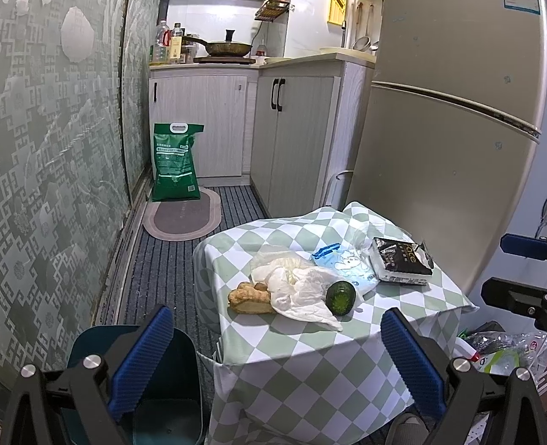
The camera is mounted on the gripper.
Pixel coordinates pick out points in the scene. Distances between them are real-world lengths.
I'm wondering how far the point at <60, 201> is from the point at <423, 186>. roughly 70.5cm
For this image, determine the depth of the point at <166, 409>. I'd say 44.7cm.
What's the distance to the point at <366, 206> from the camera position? The depth is 58.9cm.
